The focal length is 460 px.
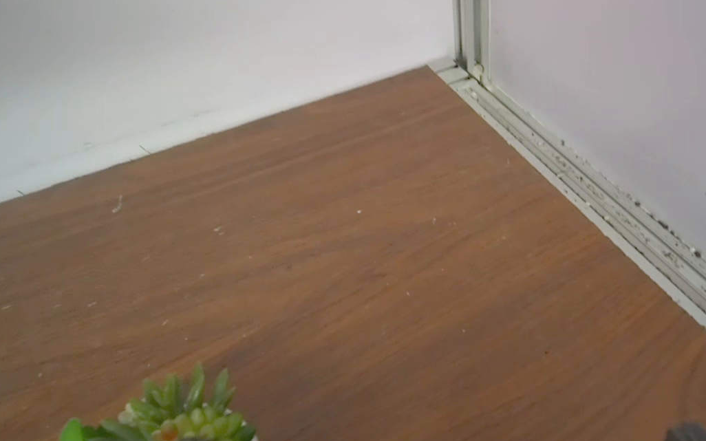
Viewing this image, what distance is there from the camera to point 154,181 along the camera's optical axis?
44.0 cm

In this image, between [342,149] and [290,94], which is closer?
[342,149]

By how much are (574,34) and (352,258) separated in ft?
0.82

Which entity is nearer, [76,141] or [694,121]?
[694,121]

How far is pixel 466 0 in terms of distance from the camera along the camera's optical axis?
473 millimetres

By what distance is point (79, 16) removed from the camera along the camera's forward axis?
39.5 centimetres

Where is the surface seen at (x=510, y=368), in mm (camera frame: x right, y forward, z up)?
(86, 243, -74)

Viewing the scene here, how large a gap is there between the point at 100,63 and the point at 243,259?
21.3 centimetres

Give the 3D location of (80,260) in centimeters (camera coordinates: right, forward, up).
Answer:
(-20.1, 38.5, -2.7)

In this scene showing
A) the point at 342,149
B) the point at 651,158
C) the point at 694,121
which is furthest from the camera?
the point at 342,149

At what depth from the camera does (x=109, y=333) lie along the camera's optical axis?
0.33 meters

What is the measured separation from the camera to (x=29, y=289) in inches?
14.72

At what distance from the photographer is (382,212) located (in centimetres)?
34.8

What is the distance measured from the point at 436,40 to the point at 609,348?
0.37 metres

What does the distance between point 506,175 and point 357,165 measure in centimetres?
12.6

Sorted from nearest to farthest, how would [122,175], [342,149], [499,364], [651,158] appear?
[499,364] → [651,158] → [342,149] → [122,175]

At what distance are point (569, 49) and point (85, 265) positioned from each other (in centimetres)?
41.7

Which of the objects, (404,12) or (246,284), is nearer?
(246,284)

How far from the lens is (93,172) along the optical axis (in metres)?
0.47

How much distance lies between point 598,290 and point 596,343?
3.6 centimetres

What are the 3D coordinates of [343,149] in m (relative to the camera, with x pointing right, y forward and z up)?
(-0.004, 0.418, 0.060)

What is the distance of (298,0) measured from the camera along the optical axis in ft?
1.43

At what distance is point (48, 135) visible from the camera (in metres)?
0.44
